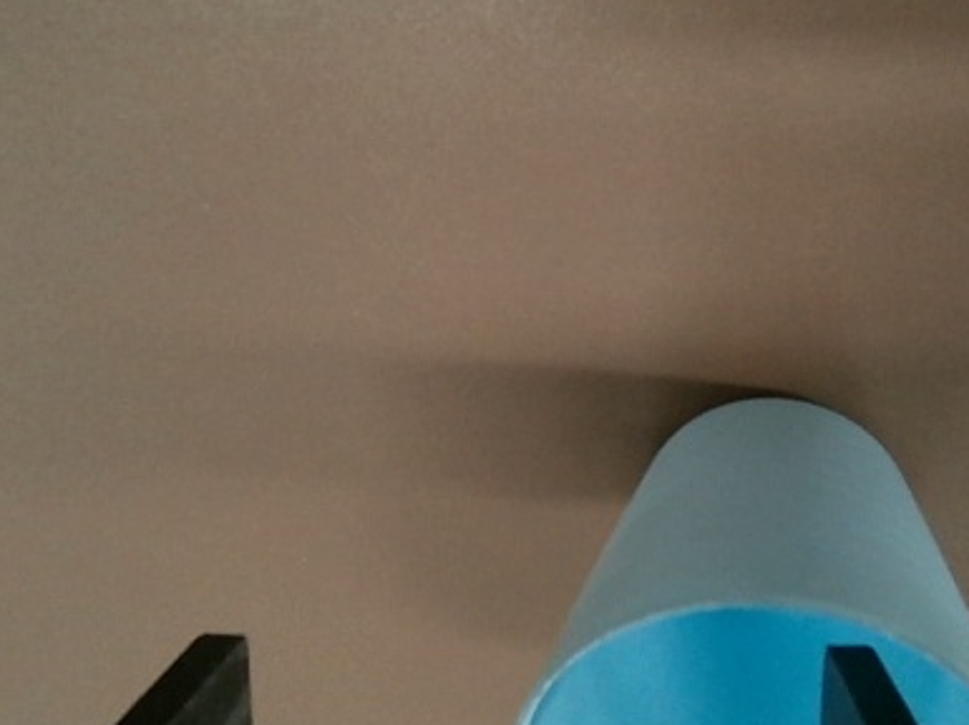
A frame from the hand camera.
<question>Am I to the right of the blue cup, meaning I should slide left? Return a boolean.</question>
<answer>false</answer>
